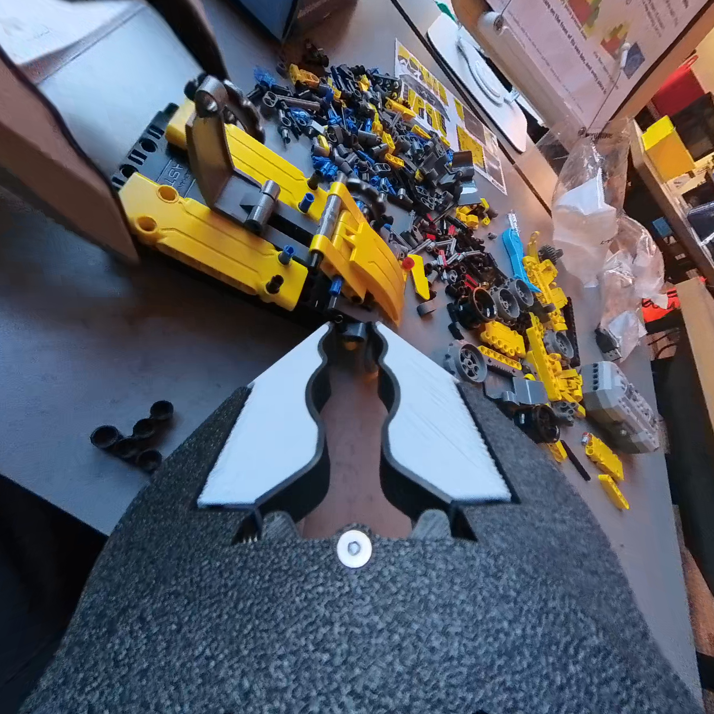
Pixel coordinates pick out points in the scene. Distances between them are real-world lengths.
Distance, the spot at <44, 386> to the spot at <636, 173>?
2022 millimetres
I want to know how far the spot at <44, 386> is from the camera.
104 millimetres
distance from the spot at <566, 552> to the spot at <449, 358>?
165 millimetres
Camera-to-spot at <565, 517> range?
60 millimetres
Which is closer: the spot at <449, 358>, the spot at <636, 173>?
The spot at <449, 358>
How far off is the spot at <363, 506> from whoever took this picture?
154 millimetres
